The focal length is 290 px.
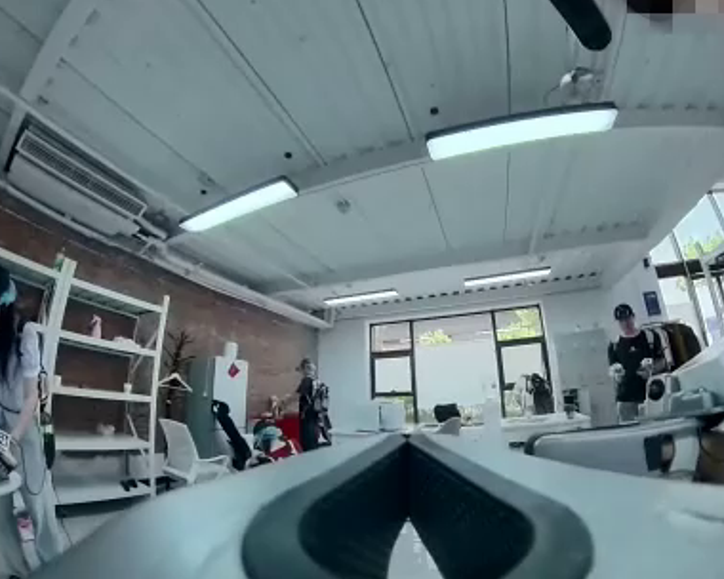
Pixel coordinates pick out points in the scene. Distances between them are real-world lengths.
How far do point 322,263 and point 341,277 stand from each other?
1.119ft

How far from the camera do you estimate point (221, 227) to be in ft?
10.320

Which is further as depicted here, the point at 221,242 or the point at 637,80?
the point at 221,242

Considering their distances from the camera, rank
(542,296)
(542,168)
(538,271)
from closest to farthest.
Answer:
1. (542,168)
2. (538,271)
3. (542,296)

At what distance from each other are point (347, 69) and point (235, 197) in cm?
122.0

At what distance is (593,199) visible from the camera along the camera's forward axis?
2.352 meters

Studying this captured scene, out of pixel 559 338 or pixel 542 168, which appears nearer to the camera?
pixel 542 168

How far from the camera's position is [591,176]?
2060 mm

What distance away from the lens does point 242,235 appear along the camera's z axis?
3324mm

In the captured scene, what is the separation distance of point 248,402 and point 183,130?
12.077ft

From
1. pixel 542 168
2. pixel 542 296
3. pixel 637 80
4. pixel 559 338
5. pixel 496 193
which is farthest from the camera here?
pixel 542 296

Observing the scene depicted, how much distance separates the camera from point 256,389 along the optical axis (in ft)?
14.233

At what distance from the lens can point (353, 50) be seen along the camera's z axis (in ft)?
4.467

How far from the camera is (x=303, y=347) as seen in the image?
572.4 centimetres

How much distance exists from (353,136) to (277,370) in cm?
409.6

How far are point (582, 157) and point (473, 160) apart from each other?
96.2 centimetres

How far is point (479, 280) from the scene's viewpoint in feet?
11.978

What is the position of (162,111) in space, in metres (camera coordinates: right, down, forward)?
(-1.433, -1.237, 1.679)

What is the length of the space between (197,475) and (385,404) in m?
1.738

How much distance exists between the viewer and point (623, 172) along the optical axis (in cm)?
191.6

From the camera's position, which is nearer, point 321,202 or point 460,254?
point 321,202

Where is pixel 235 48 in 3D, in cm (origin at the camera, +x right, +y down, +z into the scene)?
(-76.0, -135.7, 132.3)

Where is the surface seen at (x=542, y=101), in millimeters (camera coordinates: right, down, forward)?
(1167, -1283, 1501)
